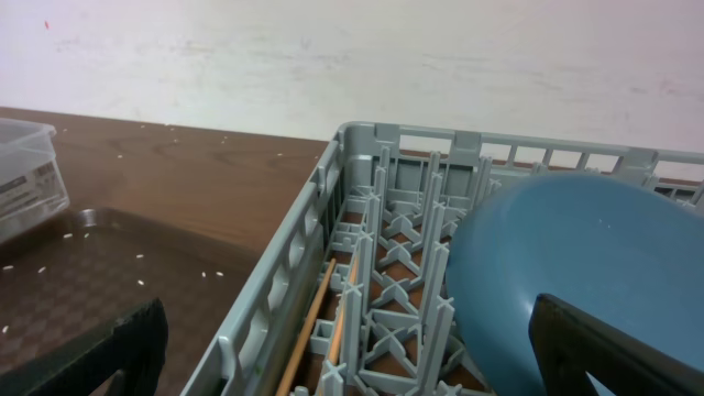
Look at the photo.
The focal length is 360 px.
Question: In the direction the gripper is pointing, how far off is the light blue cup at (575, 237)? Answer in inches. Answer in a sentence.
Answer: The axial distance from the jaws to the light blue cup at (575, 237) is 4.6 inches.

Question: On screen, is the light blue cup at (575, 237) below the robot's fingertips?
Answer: No.

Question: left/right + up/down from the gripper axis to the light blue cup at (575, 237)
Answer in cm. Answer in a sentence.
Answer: The sideways and vertical offset from the gripper's axis to the light blue cup at (575, 237) is 13.9 centimeters right and 4.3 centimeters down.

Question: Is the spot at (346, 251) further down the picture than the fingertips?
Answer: No.

